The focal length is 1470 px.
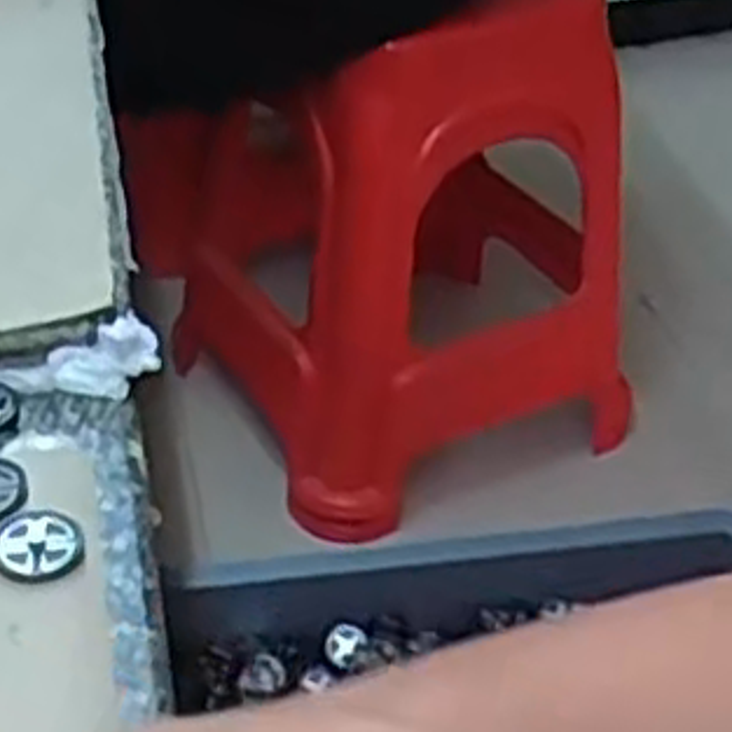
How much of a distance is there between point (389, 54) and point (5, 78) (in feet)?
1.910

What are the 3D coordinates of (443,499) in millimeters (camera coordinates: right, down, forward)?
(76, 131, 1472)

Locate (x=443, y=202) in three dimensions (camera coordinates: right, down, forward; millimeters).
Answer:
(87, -185, 1655)

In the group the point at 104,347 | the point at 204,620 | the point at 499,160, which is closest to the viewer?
the point at 104,347

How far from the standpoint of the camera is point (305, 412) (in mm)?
1394

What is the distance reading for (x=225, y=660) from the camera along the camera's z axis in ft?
3.137

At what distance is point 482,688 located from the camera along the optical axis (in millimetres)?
321

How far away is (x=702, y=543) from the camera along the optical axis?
3.335ft

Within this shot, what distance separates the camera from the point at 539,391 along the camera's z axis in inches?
57.29

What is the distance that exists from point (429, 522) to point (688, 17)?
1.168 metres

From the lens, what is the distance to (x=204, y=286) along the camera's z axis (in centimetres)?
149.8

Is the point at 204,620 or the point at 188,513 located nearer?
the point at 204,620

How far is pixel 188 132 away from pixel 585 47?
40.4cm

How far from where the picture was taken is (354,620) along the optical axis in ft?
3.168

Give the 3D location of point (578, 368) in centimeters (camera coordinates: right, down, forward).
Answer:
(21.4, 0.2, 150.0)

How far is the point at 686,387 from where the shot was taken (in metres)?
1.649

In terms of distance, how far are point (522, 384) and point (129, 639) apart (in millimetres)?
1048

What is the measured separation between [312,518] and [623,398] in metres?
0.342

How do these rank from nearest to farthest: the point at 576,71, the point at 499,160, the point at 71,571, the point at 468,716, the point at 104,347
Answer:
1. the point at 468,716
2. the point at 71,571
3. the point at 104,347
4. the point at 576,71
5. the point at 499,160

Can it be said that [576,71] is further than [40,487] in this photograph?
Yes

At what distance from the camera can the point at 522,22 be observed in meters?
1.260

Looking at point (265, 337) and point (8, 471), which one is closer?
point (8, 471)

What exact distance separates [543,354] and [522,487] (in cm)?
13.9
